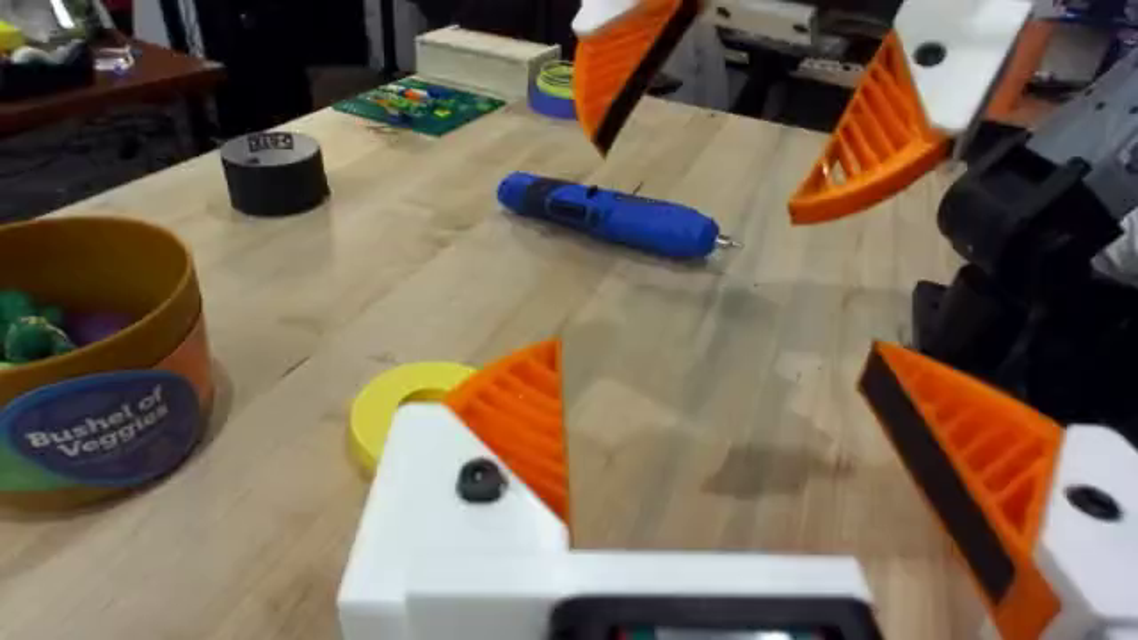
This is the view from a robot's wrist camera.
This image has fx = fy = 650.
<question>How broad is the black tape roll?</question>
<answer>approx. 82 mm</answer>
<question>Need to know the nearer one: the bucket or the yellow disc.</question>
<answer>the bucket</answer>
